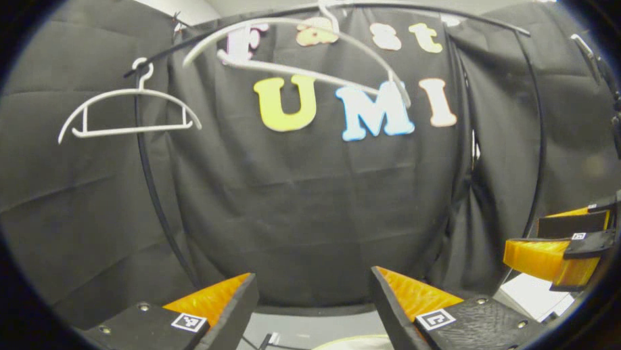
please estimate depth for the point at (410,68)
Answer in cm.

74 centimetres

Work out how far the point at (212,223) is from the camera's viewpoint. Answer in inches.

33 inches

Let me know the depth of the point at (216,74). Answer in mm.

729 millimetres

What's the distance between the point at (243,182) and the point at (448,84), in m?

0.99 metres

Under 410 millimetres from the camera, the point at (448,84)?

no

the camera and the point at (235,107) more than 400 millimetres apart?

yes

